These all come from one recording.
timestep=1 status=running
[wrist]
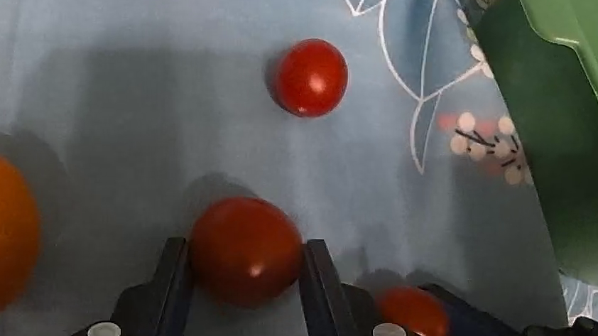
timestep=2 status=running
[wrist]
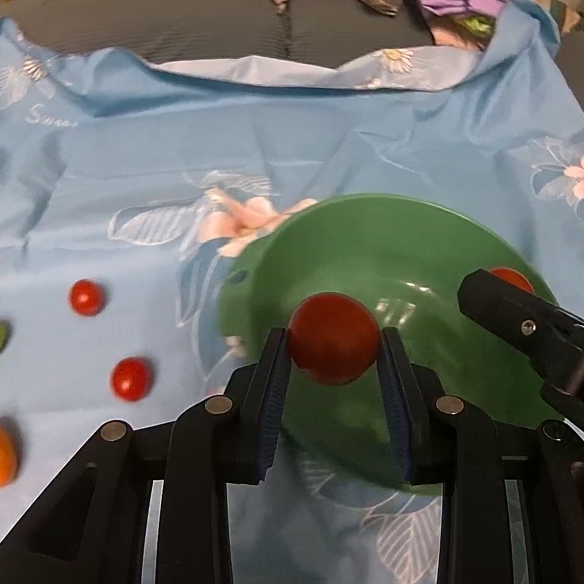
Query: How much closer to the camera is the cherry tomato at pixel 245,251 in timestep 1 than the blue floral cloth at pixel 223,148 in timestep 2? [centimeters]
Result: 28 cm
